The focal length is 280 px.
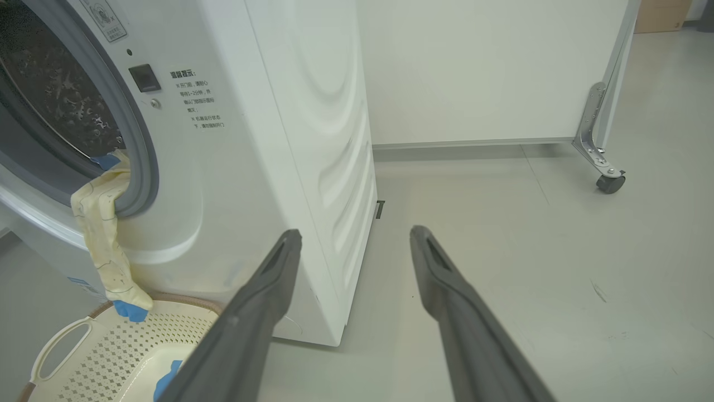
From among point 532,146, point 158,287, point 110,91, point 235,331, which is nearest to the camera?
point 235,331

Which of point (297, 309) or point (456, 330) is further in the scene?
point (297, 309)

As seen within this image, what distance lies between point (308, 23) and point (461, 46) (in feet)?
1.74

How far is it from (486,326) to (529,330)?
0.53 meters

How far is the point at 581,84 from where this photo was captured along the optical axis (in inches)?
27.39

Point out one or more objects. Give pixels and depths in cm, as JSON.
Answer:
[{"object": "caster", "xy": [609, 183], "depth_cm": 67.8}, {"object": "white panel", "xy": [474, 72], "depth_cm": 72.2}]

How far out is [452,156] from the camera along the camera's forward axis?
3.090ft

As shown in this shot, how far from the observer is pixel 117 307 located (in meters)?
0.47

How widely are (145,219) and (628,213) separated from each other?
3.264 ft

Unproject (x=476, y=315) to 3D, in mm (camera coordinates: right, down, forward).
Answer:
(31, 30, 70)

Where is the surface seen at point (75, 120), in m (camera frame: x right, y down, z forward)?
(-0.458, -0.127, 0.418)

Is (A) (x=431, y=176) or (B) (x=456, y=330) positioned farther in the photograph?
(A) (x=431, y=176)

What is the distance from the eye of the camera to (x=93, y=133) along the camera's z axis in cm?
42.9

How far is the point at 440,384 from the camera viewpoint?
0.43 m

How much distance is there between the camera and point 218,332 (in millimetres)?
64

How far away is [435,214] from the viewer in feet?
2.43

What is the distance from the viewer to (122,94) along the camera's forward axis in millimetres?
251

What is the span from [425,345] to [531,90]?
2.291ft
